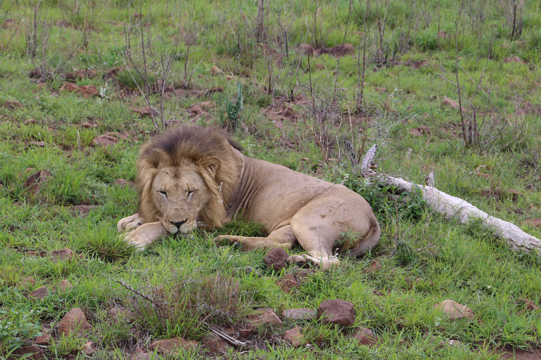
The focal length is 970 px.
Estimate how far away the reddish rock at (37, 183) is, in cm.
821.9
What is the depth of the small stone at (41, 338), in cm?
466.8
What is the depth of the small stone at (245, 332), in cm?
513.3
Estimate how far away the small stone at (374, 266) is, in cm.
695.3
